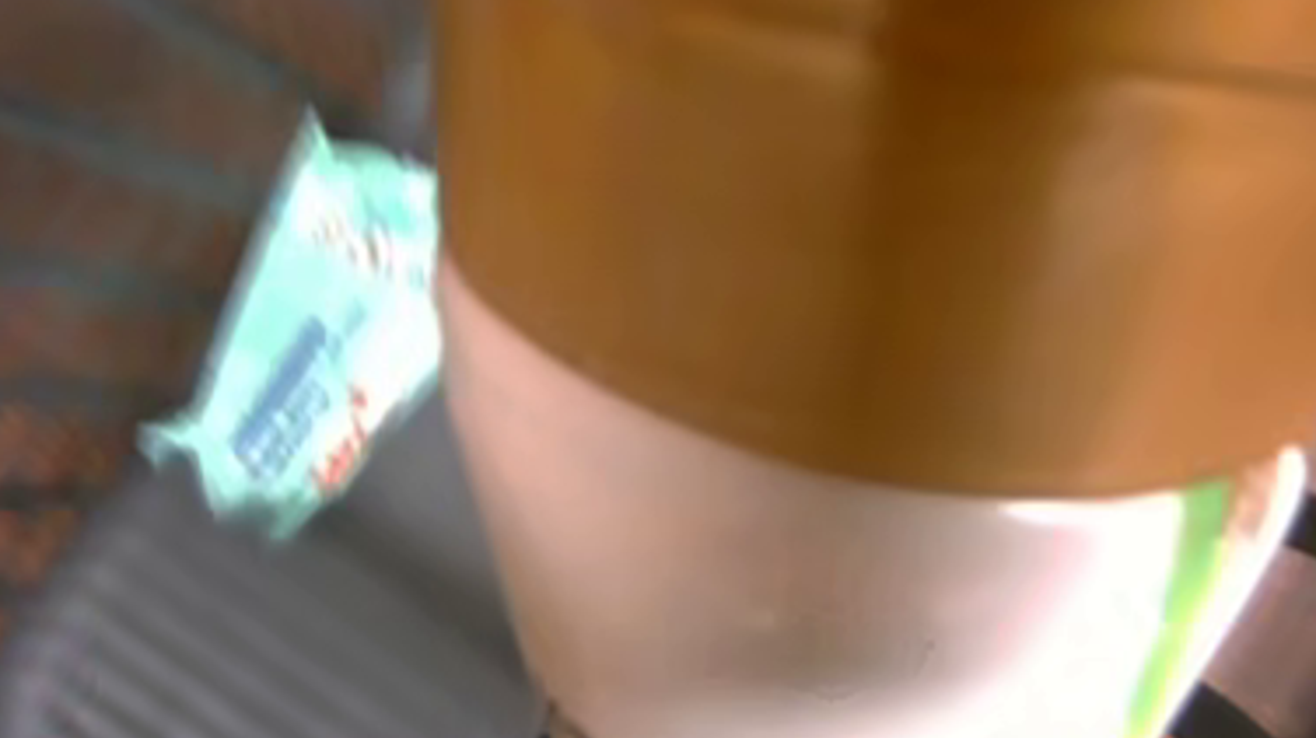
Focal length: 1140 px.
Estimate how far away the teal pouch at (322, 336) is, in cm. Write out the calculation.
Physical span ≈ 13.1 cm
Opposite edges: (228, 515), (413, 166)
Apparent span = sqrt((413 - 228)^2 + (515 - 166)^2) = 395 px
Depth = focal length * physical span / apparent span = 1140 * 13.1 / 395 = 37.8 cm
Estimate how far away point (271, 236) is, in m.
0.371
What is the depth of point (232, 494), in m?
0.374
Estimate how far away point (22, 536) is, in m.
0.347
